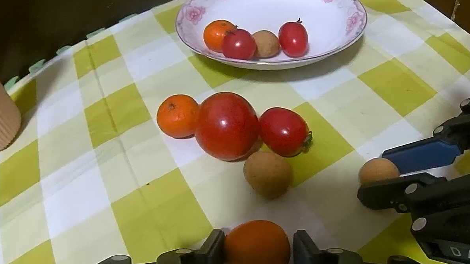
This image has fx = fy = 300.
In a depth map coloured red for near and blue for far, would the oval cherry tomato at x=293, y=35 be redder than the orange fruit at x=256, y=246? no
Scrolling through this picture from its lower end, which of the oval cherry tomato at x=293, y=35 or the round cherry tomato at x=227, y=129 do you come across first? the round cherry tomato
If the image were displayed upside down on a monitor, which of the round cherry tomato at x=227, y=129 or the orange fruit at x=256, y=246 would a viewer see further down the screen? the round cherry tomato
